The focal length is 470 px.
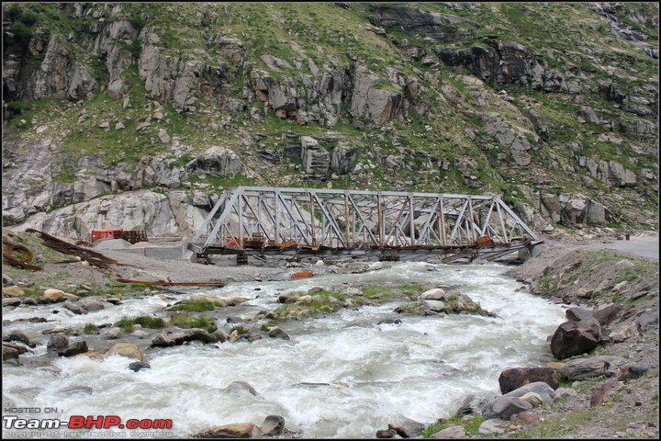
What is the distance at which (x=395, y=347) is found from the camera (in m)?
16.7

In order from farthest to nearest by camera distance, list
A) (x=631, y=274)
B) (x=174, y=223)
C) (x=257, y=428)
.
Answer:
(x=174, y=223)
(x=631, y=274)
(x=257, y=428)

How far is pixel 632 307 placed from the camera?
1753 centimetres

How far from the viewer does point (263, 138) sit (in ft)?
261

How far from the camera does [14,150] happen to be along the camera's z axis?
72.9m

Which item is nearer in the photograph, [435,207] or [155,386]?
[155,386]

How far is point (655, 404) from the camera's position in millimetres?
8688

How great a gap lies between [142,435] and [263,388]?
11.9 ft

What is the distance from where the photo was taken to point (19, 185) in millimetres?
67812

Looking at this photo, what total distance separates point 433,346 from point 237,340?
7.18 m

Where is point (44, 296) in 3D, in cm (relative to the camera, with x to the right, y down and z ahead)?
(-1374, 364, 2267)

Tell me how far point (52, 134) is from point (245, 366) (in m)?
77.0

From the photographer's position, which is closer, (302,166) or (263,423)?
(263,423)

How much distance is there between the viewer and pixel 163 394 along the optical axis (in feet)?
38.8

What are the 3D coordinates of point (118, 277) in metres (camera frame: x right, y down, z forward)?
(-14.24, 3.80, 31.75)

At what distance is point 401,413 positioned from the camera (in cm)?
1125

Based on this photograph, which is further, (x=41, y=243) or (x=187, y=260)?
(x=187, y=260)

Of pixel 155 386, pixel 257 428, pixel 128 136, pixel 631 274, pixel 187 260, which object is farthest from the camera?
pixel 128 136

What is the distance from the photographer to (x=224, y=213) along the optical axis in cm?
4084

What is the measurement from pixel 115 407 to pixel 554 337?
43.7 feet

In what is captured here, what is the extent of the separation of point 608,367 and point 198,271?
105ft

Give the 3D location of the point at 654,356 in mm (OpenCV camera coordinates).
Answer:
(7921, 3337, 11547)

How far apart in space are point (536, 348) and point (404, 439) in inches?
359
